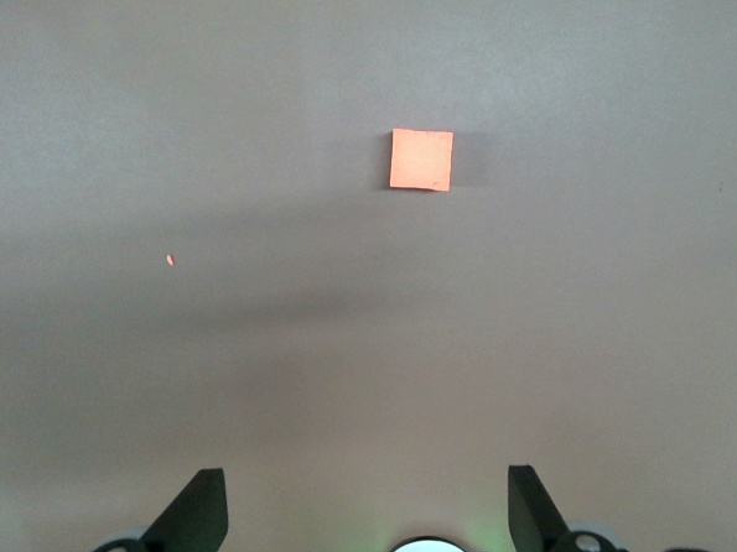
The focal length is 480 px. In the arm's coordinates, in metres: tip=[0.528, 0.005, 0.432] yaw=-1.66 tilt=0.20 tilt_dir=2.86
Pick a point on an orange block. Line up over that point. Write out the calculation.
Orange block: pixel (423, 151)
Spot straight below the gripper: (400, 236)
Gap right in the picture: about 0.026 m
Gap up in the picture: about 0.099 m
Picture right, in the arm's axes = (cos(yaw), sin(yaw)) = (cos(-1.66), sin(-1.66)) = (-0.089, -0.996)
Picture up, in the arm's axes = (-sin(yaw), cos(yaw)) = (0.996, -0.089)
Move = gap right * picture right + gap up * picture up = 0.026 * (-0.089, -0.996) + 0.099 * (0.996, -0.089) = (0.096, -0.035) m
Goal = tip + move = (0.528, 0.005) + (0.096, -0.035) = (0.624, -0.030) m
Length of the move = sqrt(0.096^2 + (-0.035)^2) = 0.102 m
Lined up already (within 0.02 m)? 0.102 >= 0.02, so no
